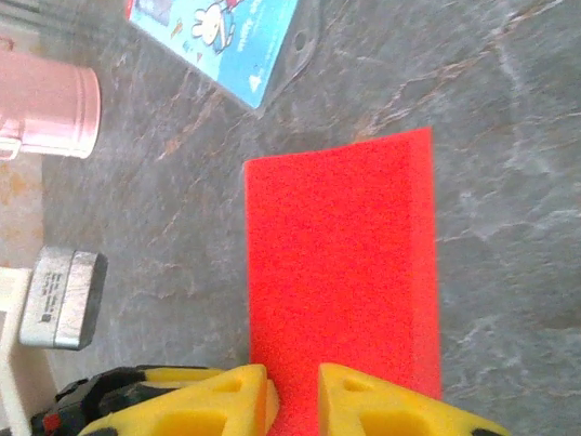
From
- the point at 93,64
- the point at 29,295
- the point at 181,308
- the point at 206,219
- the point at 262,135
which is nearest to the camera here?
the point at 29,295

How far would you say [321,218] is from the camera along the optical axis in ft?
0.626

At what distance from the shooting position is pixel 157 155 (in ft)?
1.031

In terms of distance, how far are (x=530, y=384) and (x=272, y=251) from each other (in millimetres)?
126

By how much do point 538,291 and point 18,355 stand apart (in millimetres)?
198

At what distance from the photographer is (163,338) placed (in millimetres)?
306

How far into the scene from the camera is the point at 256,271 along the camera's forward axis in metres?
0.225

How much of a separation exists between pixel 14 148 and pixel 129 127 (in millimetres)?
118

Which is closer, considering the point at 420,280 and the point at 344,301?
the point at 420,280

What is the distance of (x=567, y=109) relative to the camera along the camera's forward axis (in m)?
0.121

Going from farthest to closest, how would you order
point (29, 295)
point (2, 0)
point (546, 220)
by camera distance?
1. point (2, 0)
2. point (29, 295)
3. point (546, 220)

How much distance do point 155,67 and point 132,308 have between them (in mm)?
192

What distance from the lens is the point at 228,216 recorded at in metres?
0.247

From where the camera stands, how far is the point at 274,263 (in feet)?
0.705

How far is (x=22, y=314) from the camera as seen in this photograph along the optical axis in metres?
0.175

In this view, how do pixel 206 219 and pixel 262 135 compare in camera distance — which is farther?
pixel 206 219

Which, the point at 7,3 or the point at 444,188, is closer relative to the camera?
the point at 444,188

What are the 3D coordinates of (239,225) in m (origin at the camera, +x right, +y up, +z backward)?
(-0.029, -0.004, -0.238)

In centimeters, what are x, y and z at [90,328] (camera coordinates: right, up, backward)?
(-9.0, -5.0, -18.8)

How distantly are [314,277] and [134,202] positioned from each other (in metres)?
0.208

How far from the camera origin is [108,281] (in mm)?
388

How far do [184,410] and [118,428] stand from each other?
1.1 cm

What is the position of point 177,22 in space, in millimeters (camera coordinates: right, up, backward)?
(-74, 129, -279)
